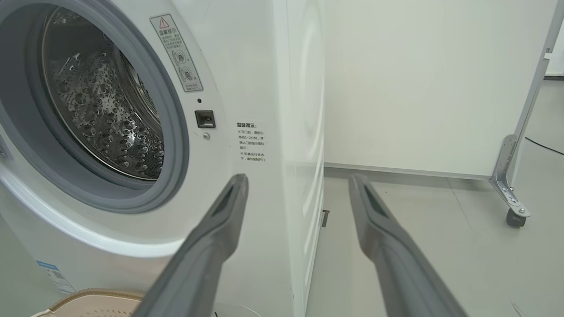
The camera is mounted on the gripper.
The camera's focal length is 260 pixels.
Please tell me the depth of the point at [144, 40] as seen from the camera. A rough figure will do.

Maybe 29 cm.

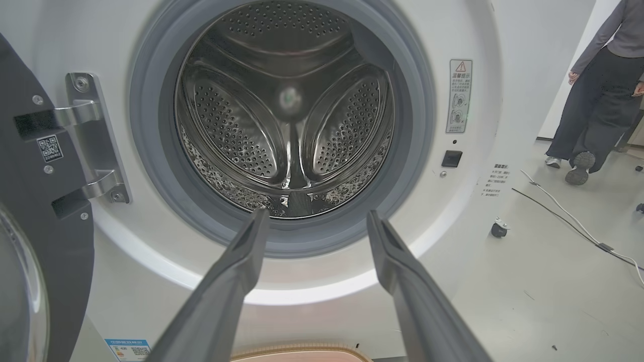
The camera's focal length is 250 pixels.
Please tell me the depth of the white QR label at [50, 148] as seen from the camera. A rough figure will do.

Maybe 19 cm.

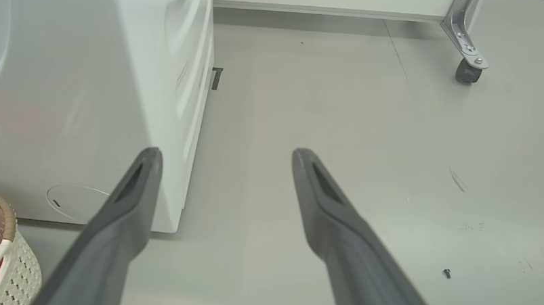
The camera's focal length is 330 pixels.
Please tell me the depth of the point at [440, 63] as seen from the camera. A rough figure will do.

Maybe 90 cm.

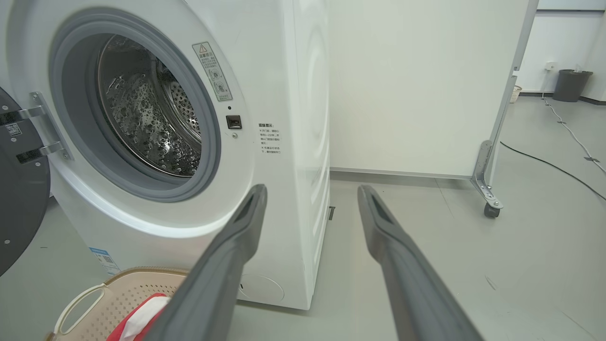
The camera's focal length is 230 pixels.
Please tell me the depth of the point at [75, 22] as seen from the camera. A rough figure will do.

Maybe 33 cm.

